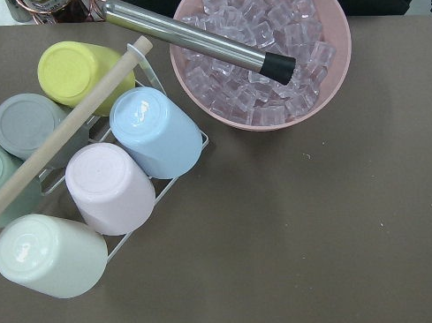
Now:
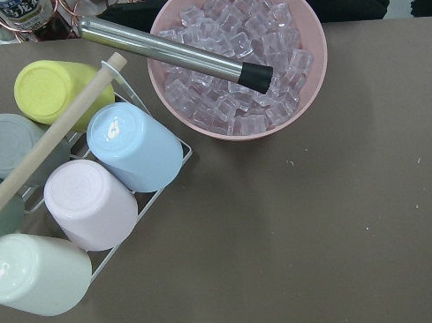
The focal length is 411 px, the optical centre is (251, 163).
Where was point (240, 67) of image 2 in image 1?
[263, 57]
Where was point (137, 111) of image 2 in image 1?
[161, 96]
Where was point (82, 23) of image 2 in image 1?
[106, 6]
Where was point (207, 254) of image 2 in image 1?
[220, 244]
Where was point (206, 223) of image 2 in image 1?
[220, 213]
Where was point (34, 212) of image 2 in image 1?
[48, 194]
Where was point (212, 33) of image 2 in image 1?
[235, 21]
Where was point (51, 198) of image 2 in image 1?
[73, 180]
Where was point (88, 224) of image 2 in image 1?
[108, 208]
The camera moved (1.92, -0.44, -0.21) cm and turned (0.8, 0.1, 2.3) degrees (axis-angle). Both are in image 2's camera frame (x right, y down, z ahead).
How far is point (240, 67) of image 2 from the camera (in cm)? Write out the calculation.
Match in image 1: (263, 57)
Lens distortion: small
With the camera's turn undone = (263, 57) rotated by (-0.8, -0.1, -2.3) degrees = (258, 63)
Disparity in x = 258 - 240 = 18 px
Pixels from centre = 258 - 251 = 7 px
Depth = (focal length × move right - pixels from centre × move ahead) / disparity = (411 × 1.92 - 7 × (-0.21)) / 18 = (789.12 - (-1.47)) / 18 = 790.59 / 18 = 43.9 cm
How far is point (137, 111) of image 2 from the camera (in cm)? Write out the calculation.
Match in image 1: (161, 96)
Lens distortion: small
With the camera's turn undone = (161, 96) rotated by (-0.8, -0.1, -2.3) degrees = (158, 106)
Disparity in x = 158 - 137 = 21 px
Pixels from centre = 158 - 251 = -93 px
Depth = (focal length × move right - pixels from centre × move ahead) / disparity = (411 × 1.92 - (-93) × (-0.21)) / 21 = (789.12 - 19.53) / 21 = 769.59 / 21 = 36.6 cm
